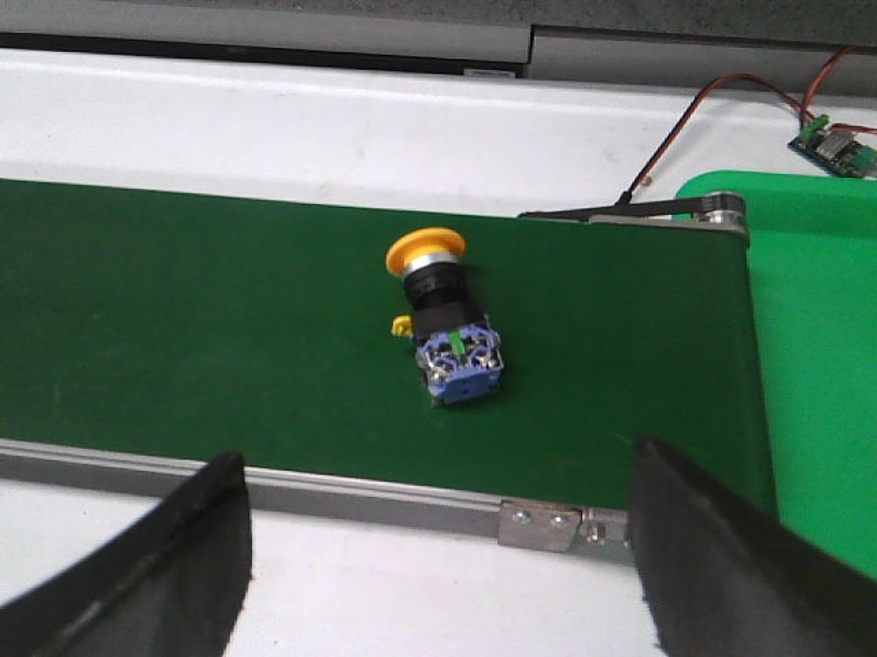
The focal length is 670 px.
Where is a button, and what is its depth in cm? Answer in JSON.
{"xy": [447, 326], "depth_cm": 28.6}
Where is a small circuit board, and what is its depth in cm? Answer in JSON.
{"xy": [833, 148], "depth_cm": 44.2}
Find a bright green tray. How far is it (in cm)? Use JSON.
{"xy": [809, 370], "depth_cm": 37.0}
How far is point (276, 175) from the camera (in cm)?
45.9
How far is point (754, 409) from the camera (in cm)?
29.0
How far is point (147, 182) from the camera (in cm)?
46.0
